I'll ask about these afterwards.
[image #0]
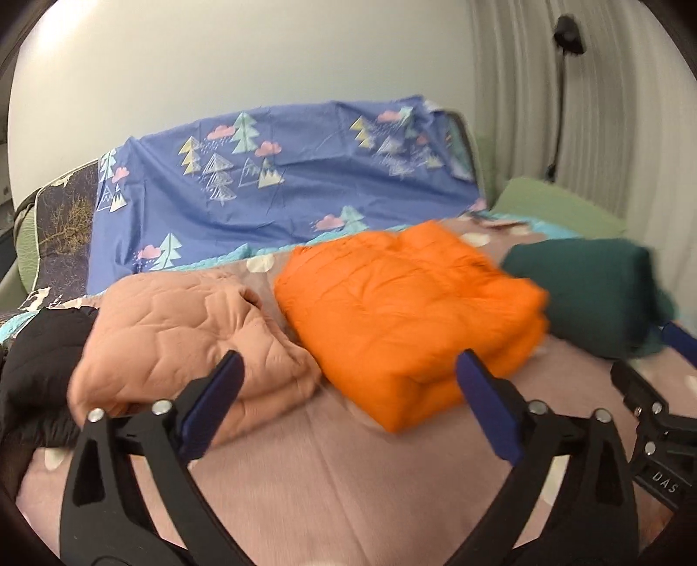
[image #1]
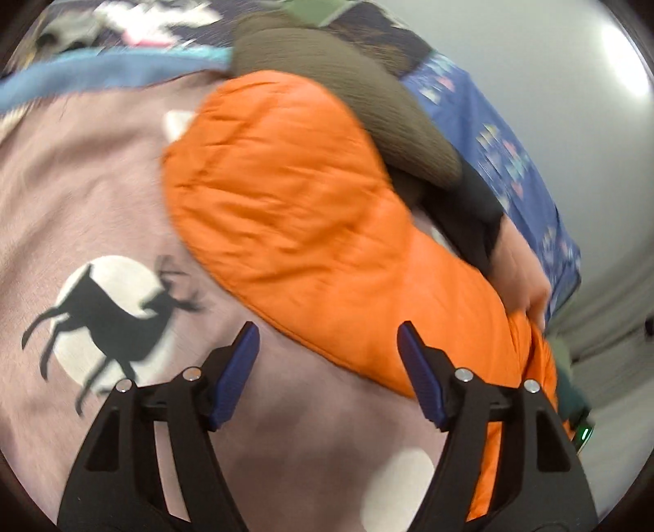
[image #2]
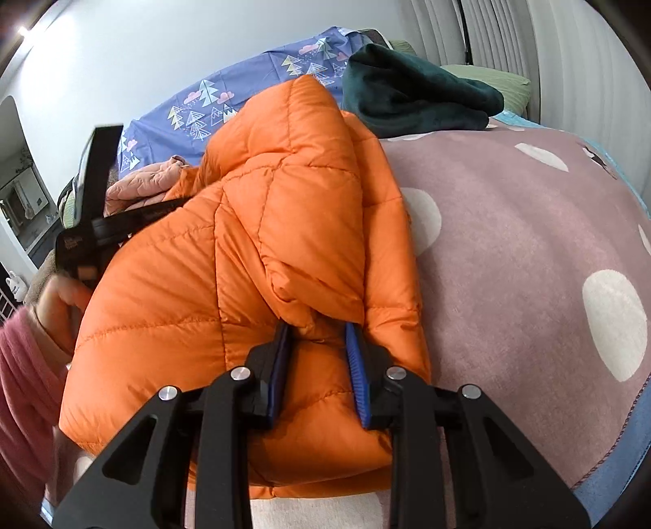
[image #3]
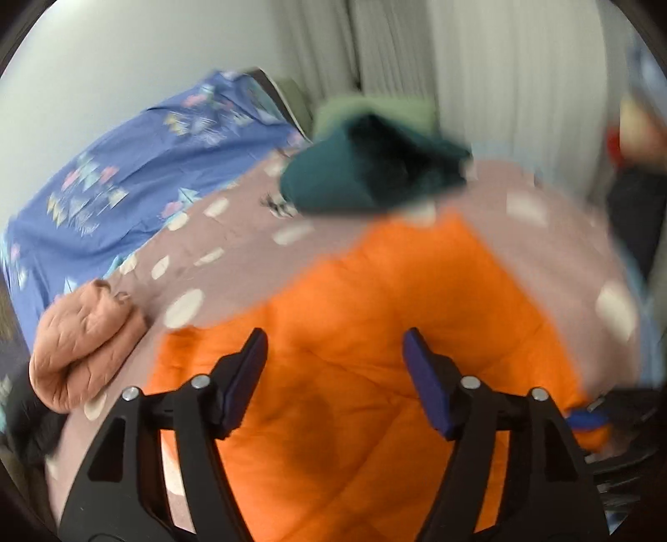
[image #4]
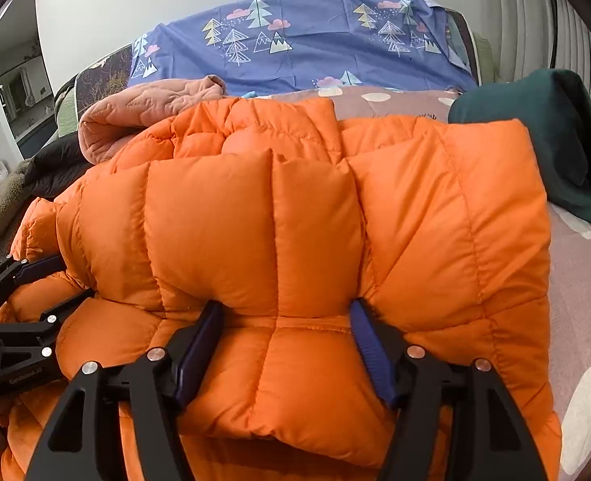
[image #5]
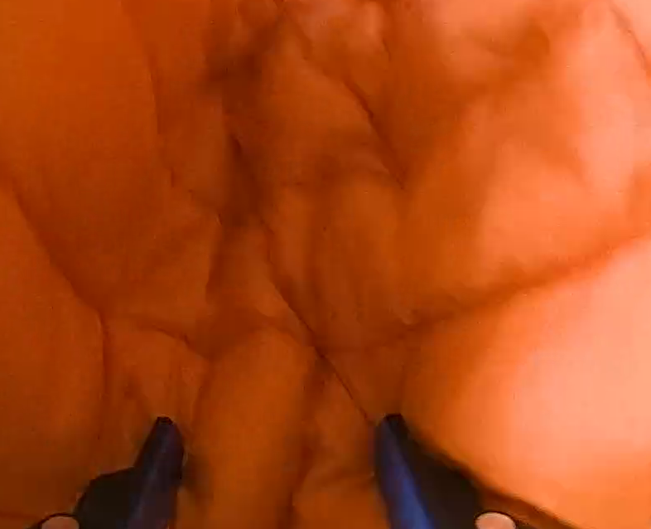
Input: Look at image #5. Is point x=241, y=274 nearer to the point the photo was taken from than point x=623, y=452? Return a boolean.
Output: false
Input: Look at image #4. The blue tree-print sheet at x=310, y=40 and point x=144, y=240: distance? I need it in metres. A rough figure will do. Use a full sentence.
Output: The Euclidean distance from the blue tree-print sheet at x=310, y=40 to point x=144, y=240 measures 0.97 metres.
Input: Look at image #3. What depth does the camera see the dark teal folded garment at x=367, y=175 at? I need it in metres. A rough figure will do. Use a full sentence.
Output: Measured from the camera, the dark teal folded garment at x=367, y=175 is 0.31 metres away.
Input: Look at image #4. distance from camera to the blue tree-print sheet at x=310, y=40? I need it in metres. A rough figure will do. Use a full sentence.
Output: The range from the camera to the blue tree-print sheet at x=310, y=40 is 0.70 metres.
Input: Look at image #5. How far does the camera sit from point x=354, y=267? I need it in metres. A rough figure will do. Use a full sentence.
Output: Seen from the camera, point x=354, y=267 lies at a depth of 0.11 metres.
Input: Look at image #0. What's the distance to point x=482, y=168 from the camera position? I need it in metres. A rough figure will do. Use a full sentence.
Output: Point x=482, y=168 sits 1.05 metres from the camera.
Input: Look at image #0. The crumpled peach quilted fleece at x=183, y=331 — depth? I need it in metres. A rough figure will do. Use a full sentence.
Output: The camera is separated from the crumpled peach quilted fleece at x=183, y=331 by 0.18 metres.
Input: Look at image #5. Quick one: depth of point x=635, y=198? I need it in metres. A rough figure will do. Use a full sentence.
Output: Point x=635, y=198 has a depth from the camera of 0.08 metres.
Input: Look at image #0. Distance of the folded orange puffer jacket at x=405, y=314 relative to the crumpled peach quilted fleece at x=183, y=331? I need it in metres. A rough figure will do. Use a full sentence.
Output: Measured point to point, the crumpled peach quilted fleece at x=183, y=331 and the folded orange puffer jacket at x=405, y=314 are 0.19 metres apart.
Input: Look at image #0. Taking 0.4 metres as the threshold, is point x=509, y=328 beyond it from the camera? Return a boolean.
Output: false
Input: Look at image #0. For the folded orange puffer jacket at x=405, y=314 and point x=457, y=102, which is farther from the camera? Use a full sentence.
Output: Comparing point x=457, y=102 and the folded orange puffer jacket at x=405, y=314, the more distant object is point x=457, y=102.
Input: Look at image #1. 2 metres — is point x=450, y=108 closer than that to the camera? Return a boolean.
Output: true
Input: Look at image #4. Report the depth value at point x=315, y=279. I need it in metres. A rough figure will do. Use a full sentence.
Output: The range from the camera to point x=315, y=279 is 0.10 metres.
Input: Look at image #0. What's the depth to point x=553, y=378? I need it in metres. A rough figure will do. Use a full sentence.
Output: The z-distance from the camera to point x=553, y=378 is 0.21 metres.
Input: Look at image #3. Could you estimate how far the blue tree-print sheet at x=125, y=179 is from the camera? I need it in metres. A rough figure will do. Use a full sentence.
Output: The scene depth at the blue tree-print sheet at x=125, y=179 is 0.67 metres.
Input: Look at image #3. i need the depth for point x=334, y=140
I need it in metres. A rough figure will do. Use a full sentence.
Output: Point x=334, y=140 sits 0.32 metres from the camera.
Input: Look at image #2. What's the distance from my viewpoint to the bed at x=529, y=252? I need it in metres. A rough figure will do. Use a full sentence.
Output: The depth of the bed at x=529, y=252 is 0.12 metres.
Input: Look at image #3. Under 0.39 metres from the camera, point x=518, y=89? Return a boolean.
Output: false
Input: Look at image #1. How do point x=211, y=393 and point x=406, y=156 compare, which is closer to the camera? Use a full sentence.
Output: Between point x=406, y=156 and point x=211, y=393, the nearer to the camera turns out to be point x=211, y=393.
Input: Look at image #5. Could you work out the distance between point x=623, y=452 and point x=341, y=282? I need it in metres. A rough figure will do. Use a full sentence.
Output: Between point x=623, y=452 and point x=341, y=282, the distance is 0.07 metres.
